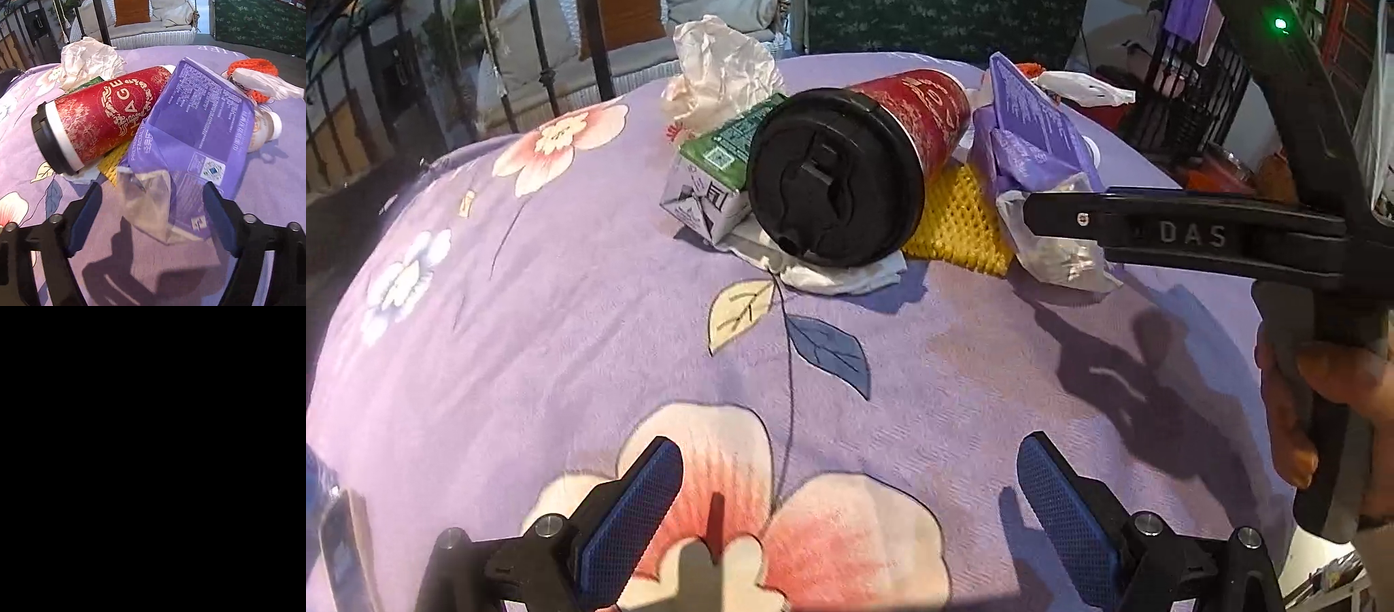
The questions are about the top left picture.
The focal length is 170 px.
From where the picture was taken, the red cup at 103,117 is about 0.16 metres away.
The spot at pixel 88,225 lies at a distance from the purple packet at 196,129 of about 0.13 metres.
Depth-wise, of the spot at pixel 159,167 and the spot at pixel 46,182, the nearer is the spot at pixel 159,167.
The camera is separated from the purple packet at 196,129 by 0.16 metres.
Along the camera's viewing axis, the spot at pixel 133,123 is 0.18 metres out.
